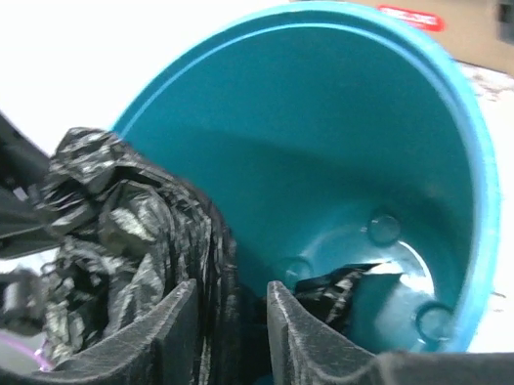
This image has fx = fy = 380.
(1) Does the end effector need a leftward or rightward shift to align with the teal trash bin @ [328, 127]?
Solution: right
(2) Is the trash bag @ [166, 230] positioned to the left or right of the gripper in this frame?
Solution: left
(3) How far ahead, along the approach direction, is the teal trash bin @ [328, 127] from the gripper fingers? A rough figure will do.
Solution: 172 millimetres
